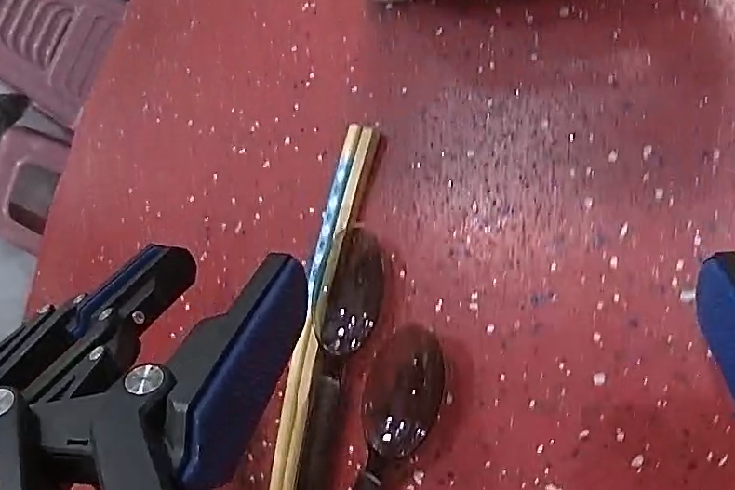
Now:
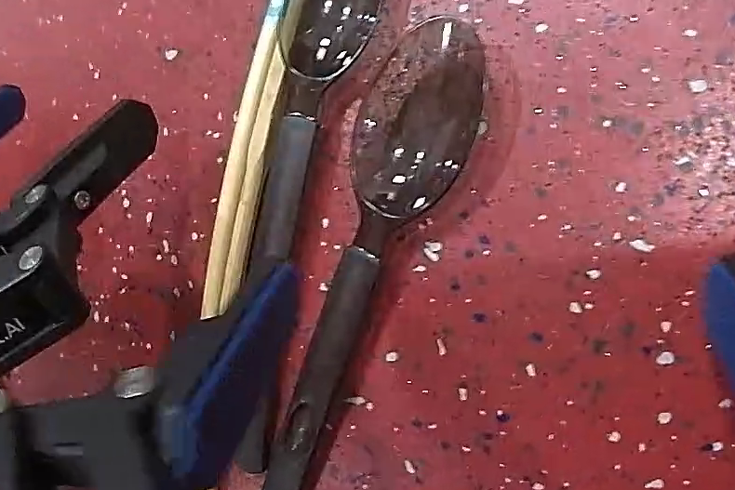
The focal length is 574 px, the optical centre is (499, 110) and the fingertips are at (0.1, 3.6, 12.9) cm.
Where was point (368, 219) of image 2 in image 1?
[373, 457]
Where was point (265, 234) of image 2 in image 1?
[309, 457]
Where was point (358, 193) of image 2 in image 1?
[366, 437]
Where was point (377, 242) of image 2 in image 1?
[379, 470]
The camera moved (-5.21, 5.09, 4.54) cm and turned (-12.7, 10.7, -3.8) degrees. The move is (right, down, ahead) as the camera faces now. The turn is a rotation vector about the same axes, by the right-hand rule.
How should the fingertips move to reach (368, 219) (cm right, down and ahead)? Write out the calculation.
Same point in image 1: (373, 457)
Lens distortion: too large to triangulate
Estimated depth ≈ 13.7 cm
Right of the camera = (x − centre x) × depth ÷ focal length = (368 − 499) × 13.7 ÷ 574 = -3.1 cm
Down from the camera = (y − centre y) × depth ÷ focal length = (219 − 110) × 13.7 ÷ 574 = 2.6 cm
Offset = (right, down, depth) − fingertips = (-3.1, 2.6, 13.7) − (0.1, 3.6, 12.9) = (-3.2, -1.0, 0.8) cm
Between the fingers? maybe
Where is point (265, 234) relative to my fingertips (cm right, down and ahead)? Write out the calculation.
Same point in image 1: (309, 457)
Lens distortion: too large to triangulate
Estimated depth ≈ 14.5 cm
Right of the camera ≈ -6.4 cm
Down from the camera ≈ 3.4 cm
Offset = (right, down, depth) − fingertips = (-6.4, 3.4, 14.5) − (0.1, 3.6, 12.9) = (-6.5, -0.2, 1.6) cm
Between the fingers? no
